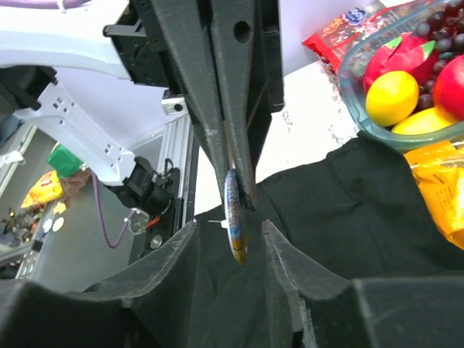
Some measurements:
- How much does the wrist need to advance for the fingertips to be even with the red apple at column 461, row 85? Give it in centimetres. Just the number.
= 23
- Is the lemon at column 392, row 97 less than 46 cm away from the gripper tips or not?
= Yes.
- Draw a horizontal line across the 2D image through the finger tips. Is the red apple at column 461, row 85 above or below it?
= Above.
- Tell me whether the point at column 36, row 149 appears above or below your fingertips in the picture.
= Above.
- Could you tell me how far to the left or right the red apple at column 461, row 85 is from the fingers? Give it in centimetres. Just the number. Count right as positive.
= 26
